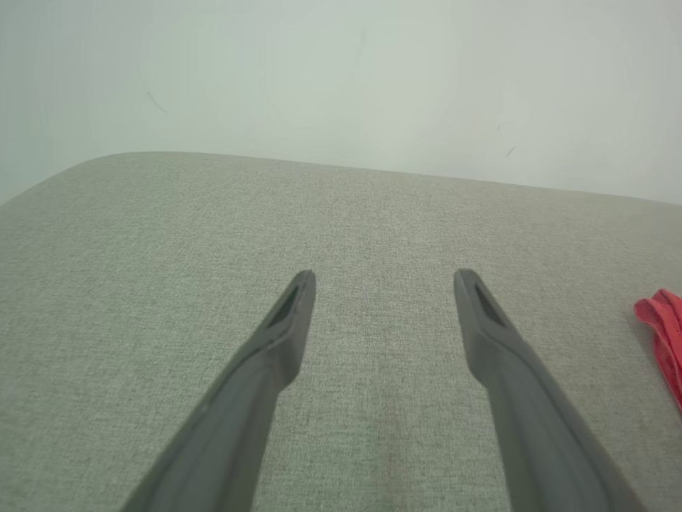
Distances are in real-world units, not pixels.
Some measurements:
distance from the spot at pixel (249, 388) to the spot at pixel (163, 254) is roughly 8.6 inches
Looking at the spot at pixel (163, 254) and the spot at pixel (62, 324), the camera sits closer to the spot at pixel (62, 324).
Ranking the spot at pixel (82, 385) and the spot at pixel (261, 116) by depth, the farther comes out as the spot at pixel (261, 116).
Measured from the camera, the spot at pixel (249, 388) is 2.9 inches away.
